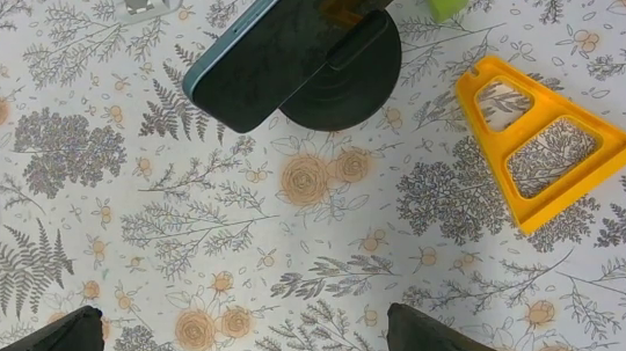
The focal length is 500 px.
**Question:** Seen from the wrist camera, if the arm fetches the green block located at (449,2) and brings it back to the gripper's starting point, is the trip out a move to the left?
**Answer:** no

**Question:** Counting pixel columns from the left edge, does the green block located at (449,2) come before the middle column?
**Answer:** no

